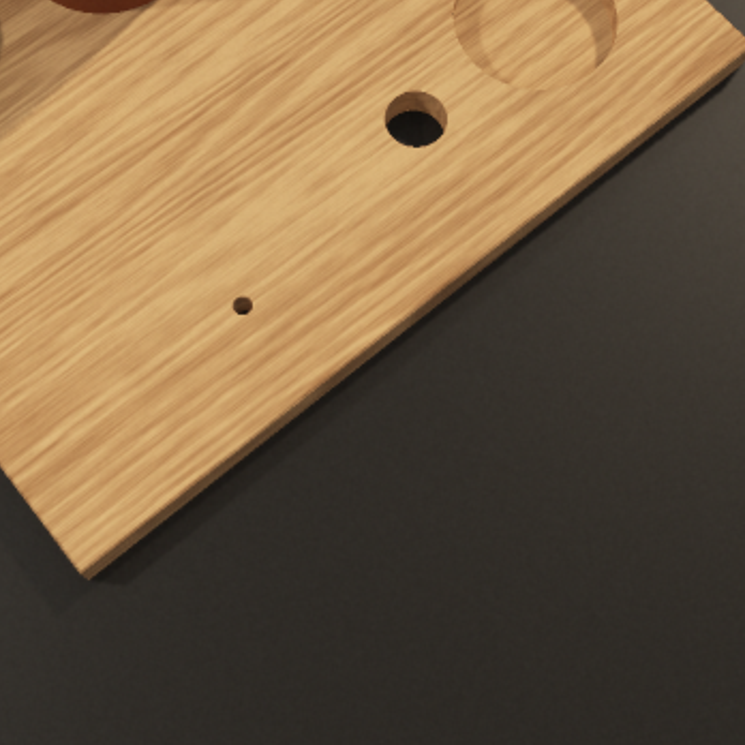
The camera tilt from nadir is 17 degrees.
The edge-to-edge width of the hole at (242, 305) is 0.4 cm.
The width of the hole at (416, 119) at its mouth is 1.4 cm.
